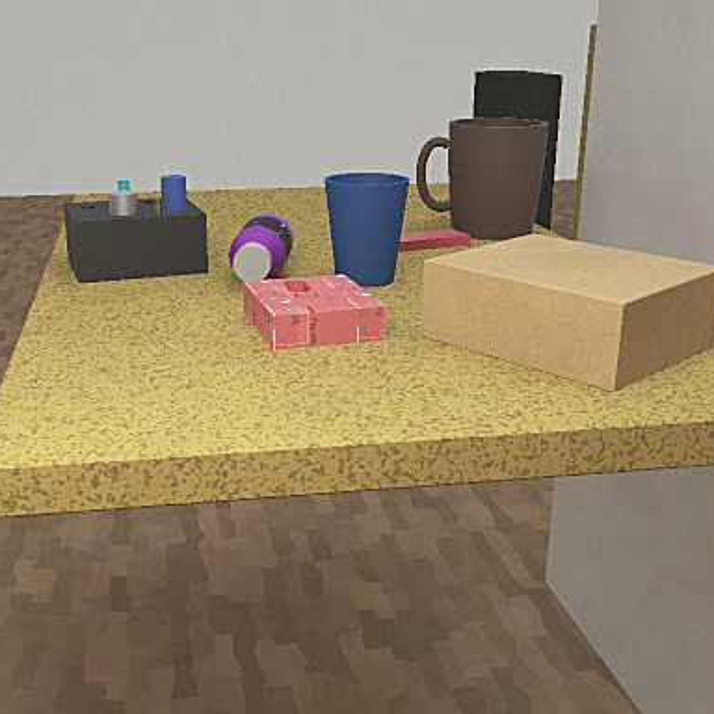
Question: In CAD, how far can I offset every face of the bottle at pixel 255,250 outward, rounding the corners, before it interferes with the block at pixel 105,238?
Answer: 24 millimetres

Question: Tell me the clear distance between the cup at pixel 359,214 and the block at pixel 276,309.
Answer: 51 millimetres

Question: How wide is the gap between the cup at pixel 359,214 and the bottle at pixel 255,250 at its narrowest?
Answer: 38 millimetres

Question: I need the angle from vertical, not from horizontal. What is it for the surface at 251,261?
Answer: 0 degrees

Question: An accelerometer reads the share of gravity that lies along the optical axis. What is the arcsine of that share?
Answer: 19 degrees

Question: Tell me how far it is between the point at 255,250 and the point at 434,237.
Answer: 235 millimetres

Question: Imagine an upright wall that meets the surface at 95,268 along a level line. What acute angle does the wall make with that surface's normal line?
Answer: 90 degrees

